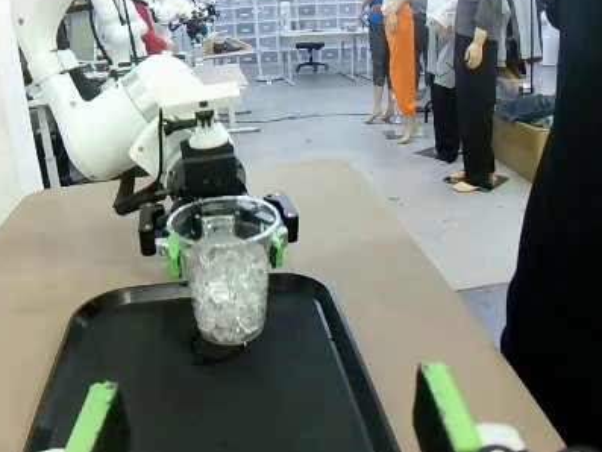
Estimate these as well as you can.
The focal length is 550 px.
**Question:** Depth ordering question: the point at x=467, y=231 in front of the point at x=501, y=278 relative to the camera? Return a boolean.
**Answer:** False

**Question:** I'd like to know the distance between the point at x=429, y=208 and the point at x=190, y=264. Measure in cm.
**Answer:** 281

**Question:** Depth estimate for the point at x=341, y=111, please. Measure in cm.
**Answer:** 541

